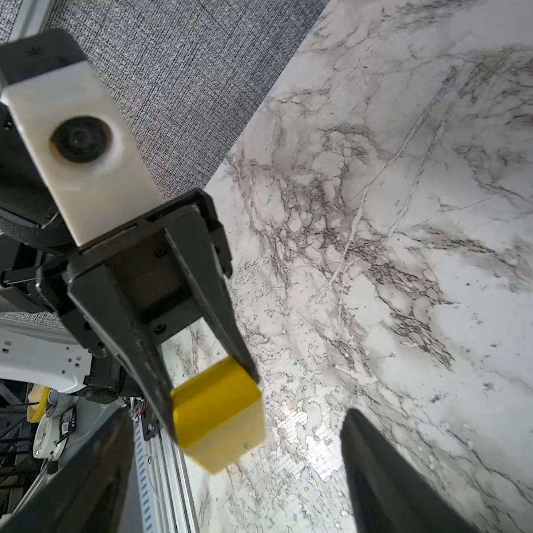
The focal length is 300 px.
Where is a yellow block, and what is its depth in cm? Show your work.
Pixel: (219, 409)
Edge pixels: (176, 442), (260, 391)
Apparent span = sqrt((260 - 176)^2 + (442 - 391)^2) = 98 px
Real span: about 3.3 cm
Distance = focal length * real span / apparent span = 300 * 3.3 / 98 = 10.1 cm
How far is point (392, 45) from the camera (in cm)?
42.4
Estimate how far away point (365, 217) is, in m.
0.374
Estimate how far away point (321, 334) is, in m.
0.369
